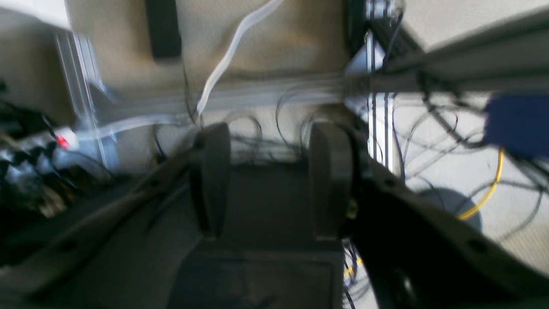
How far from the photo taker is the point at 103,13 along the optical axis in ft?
2.47

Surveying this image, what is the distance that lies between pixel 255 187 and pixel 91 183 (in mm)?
577

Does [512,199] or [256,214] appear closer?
[256,214]

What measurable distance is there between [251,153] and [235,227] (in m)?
0.44

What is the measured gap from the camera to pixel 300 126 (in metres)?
0.78

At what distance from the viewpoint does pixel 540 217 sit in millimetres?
795

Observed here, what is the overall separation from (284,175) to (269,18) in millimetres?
399

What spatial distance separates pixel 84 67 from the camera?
2.531 ft

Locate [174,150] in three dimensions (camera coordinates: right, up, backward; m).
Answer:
(-0.312, 0.013, -0.845)

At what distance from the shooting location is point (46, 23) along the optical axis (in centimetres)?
70.1

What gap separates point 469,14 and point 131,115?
0.93 meters

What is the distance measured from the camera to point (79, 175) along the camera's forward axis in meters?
0.81

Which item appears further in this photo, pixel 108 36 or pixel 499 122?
pixel 108 36

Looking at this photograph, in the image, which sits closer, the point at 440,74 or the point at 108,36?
the point at 440,74

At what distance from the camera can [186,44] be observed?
734 mm

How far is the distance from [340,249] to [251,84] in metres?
0.54

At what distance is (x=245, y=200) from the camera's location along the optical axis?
1.629ft

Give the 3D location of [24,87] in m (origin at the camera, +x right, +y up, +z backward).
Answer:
(-0.775, 0.208, -0.830)

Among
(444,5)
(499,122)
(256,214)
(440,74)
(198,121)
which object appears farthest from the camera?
(198,121)

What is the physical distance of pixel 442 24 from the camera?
64.9 centimetres

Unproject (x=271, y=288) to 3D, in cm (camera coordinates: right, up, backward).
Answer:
(-0.5, -17.3, -34.4)

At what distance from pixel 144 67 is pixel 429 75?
0.73 meters

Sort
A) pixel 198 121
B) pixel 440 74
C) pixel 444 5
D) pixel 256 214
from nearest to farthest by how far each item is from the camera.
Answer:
pixel 440 74 < pixel 256 214 < pixel 444 5 < pixel 198 121
